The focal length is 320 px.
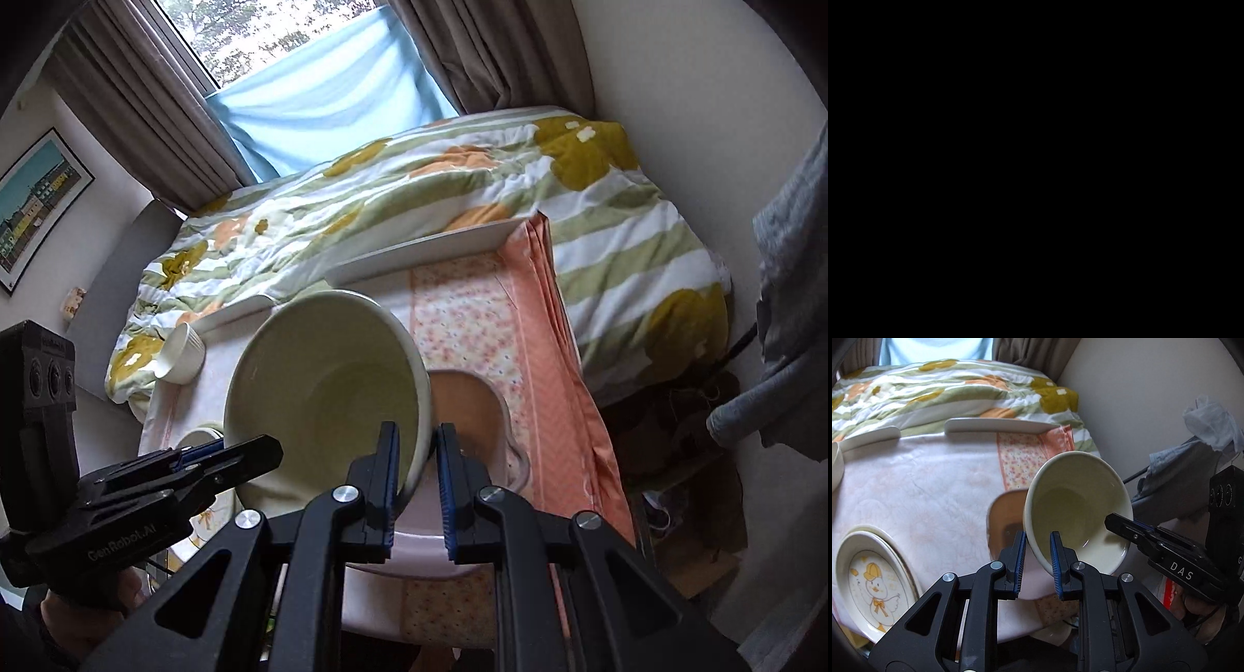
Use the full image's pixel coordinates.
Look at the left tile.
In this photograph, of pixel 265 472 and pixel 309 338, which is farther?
pixel 309 338

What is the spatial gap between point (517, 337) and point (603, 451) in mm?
135

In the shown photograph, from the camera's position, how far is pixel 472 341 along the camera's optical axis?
0.30 meters

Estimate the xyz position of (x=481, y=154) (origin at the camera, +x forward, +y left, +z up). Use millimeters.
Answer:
(749, -185, 546)

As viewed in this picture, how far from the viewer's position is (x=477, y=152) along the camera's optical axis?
0.77 m

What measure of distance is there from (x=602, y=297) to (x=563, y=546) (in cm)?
48.1

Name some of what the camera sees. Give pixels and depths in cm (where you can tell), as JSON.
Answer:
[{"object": "flowered quilt", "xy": [414, 187], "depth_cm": 67.8}, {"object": "large cream bowl", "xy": [327, 388], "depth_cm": 17.0}, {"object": "pink-brown dish", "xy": [469, 414]}, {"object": "small white bowl", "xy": [181, 352], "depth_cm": 41.7}, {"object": "orange floral runner", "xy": [466, 321], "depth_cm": 31.1}]

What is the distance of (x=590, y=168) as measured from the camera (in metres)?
0.53

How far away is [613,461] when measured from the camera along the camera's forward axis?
17.3 cm

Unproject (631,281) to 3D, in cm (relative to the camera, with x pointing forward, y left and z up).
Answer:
(42.9, -35.7, 11.8)

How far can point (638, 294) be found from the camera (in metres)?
0.42

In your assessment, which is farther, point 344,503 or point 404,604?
point 404,604

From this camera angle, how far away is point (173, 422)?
0.42 metres

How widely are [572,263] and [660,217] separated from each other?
0.24 meters

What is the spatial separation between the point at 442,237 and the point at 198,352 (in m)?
0.43

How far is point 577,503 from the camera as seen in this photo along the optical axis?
0.20 meters

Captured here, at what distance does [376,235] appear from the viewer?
706mm

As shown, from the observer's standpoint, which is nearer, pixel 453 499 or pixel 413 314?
pixel 453 499
